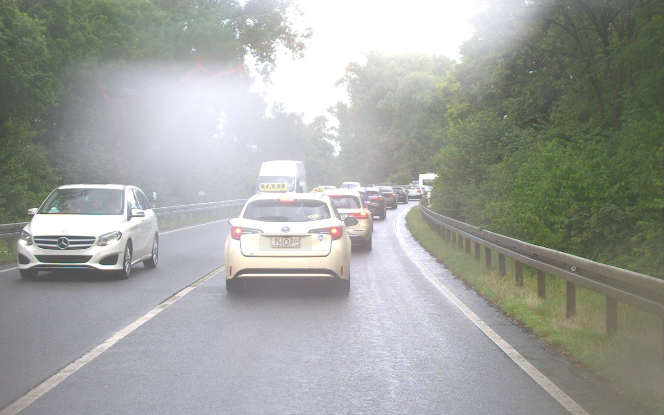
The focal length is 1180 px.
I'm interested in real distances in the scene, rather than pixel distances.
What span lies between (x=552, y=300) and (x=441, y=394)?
22.1 feet

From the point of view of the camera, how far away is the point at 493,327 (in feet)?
42.4

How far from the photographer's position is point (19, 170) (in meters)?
33.3

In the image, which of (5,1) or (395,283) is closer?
(395,283)

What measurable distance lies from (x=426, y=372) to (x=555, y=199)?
39.8 feet

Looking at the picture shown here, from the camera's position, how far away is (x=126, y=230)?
19882 mm

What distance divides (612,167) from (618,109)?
561 inches

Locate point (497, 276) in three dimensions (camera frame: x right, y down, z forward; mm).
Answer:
(2782, 1214, 19697)

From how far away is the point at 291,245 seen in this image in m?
15.8

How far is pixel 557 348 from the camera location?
11.1 meters

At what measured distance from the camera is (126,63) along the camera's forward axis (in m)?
46.9

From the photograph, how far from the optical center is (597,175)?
72.0ft

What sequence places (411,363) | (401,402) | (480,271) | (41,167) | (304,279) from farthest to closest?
(41,167)
(480,271)
(304,279)
(411,363)
(401,402)

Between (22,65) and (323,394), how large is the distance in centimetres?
2629

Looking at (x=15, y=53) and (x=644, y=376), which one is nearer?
(x=644, y=376)

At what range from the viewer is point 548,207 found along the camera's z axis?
2253 centimetres

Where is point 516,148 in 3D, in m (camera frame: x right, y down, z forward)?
(5.54, -1.61, 35.16)

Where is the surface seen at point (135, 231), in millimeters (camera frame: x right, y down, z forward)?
(-3294, 467, 20024)

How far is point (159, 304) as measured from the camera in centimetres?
1530

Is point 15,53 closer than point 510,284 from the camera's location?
No

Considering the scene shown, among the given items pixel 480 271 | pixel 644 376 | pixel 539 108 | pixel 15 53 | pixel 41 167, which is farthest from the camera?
pixel 539 108

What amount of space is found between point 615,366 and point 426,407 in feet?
7.27

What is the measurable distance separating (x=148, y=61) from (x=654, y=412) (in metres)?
43.4
